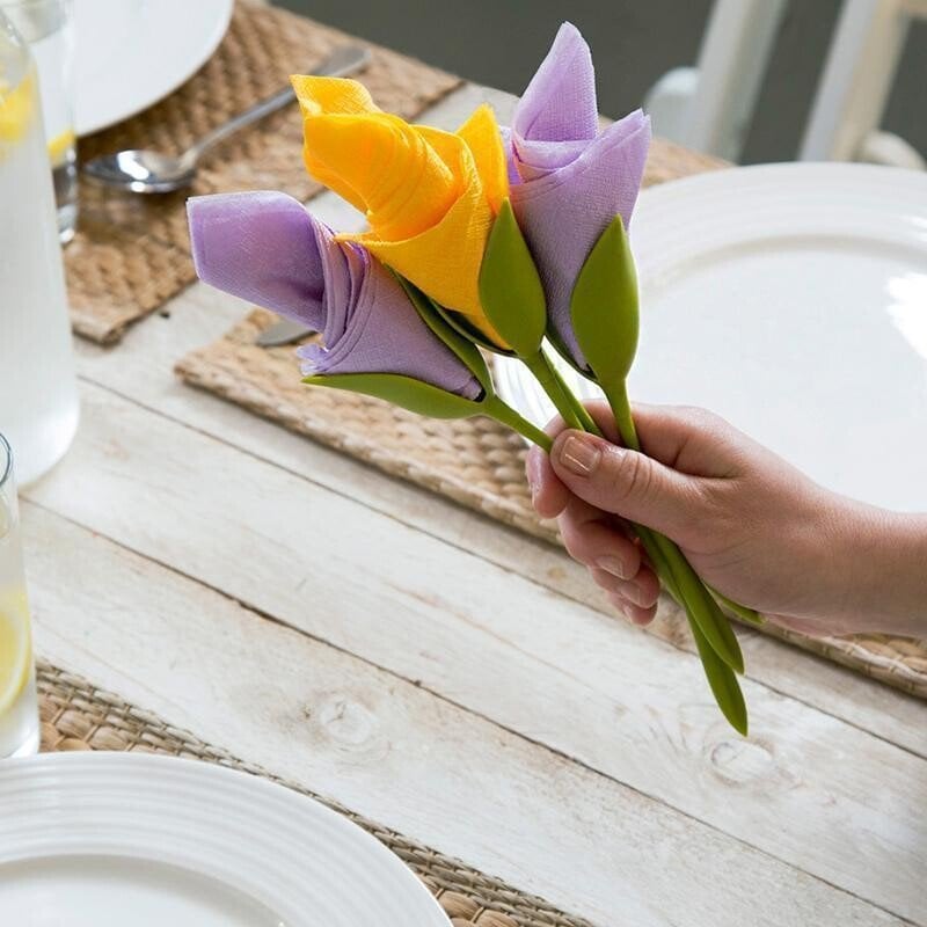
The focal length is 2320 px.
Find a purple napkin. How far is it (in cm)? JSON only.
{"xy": [569, 170], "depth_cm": 72.9}
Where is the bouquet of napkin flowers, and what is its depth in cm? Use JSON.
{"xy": [467, 272], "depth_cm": 73.7}
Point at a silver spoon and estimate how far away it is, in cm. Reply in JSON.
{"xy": [188, 161], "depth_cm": 123.0}
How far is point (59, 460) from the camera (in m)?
1.062
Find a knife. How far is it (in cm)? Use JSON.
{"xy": [283, 334], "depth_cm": 112.4}
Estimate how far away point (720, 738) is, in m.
0.946
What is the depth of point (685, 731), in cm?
94.7
